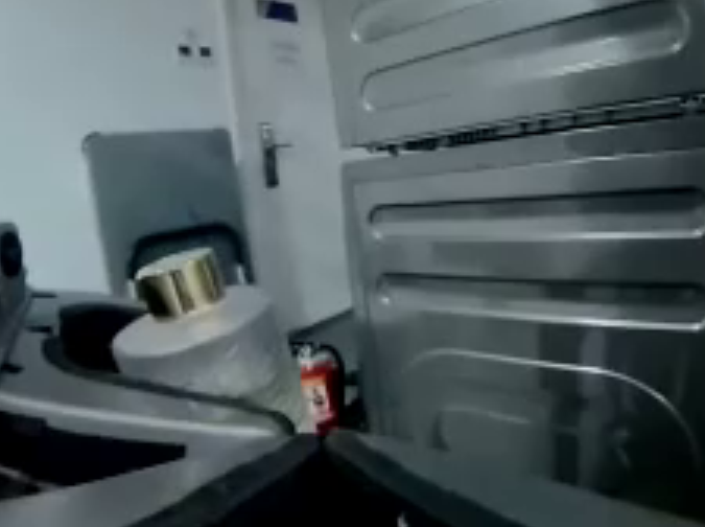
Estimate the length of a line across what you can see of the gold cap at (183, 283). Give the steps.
Physical size: about 2.9 cm
Edge pixels: (143, 297), (217, 272)
Size in the image = sqrt((217 - 143)^2 + (297 - 272)^2) = 78 px
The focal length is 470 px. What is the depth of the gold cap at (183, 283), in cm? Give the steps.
Depth = focal length * physical size / size in the image = 470 * 2.9 / 78 = 17.5 cm
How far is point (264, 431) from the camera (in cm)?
13.9
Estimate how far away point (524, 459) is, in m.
0.51
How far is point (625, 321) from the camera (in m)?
0.42
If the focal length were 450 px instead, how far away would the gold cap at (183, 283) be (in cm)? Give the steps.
Depth = focal length * physical size / size in the image = 450 * 2.9 / 78 = 16.7 cm
